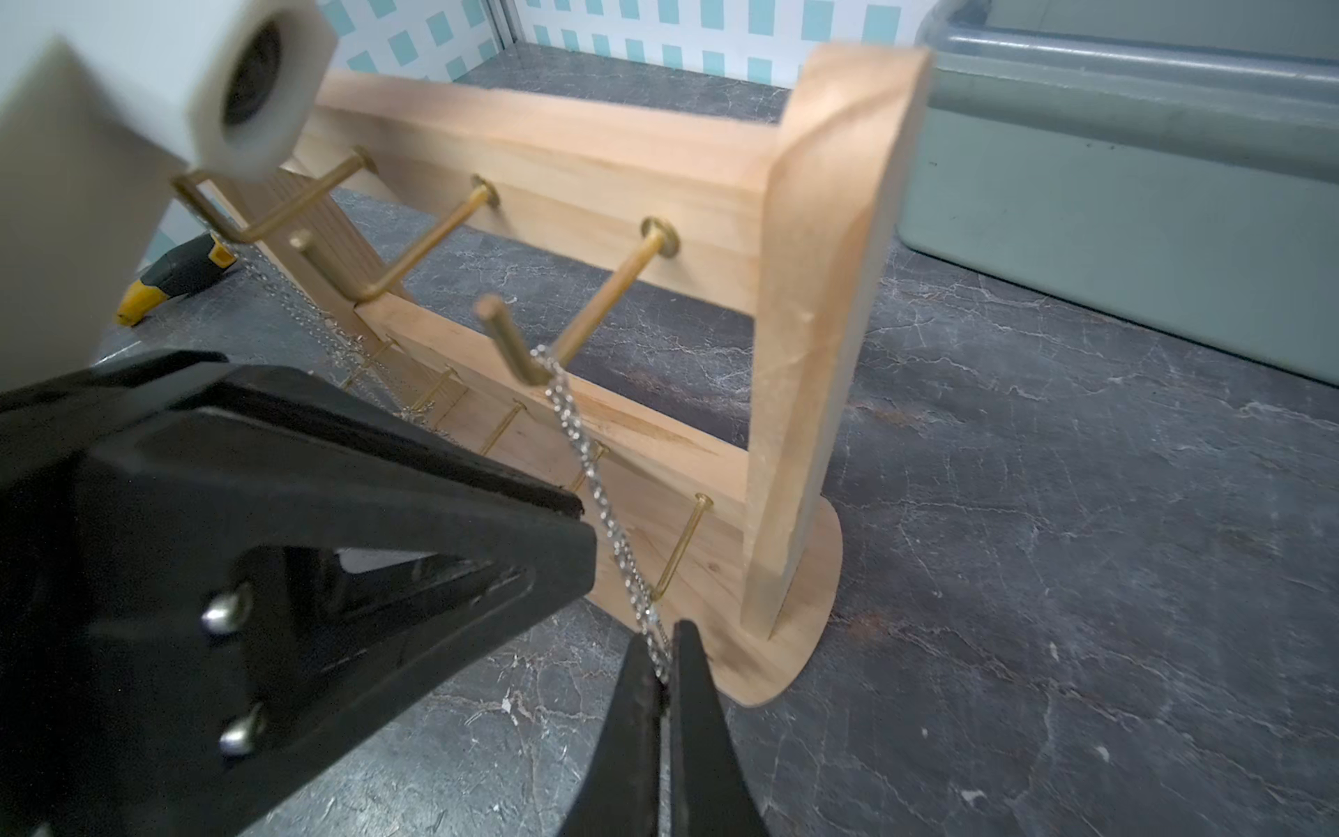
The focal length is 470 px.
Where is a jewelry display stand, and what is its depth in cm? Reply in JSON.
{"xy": [819, 327], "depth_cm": 6.1}
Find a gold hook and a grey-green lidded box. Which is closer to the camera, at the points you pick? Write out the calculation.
Gold hook: at (506, 340), depth: about 5.1 cm
Grey-green lidded box: at (1123, 217), depth: about 21.3 cm
Depths: 5.1 < 21.3
Answer: gold hook
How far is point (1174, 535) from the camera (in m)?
0.193
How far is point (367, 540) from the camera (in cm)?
8.2
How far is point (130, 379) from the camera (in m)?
0.095
